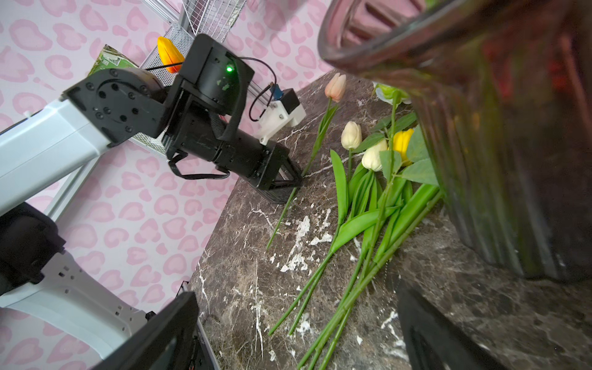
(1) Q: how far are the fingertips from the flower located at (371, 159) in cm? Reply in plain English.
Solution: roughly 24.1cm
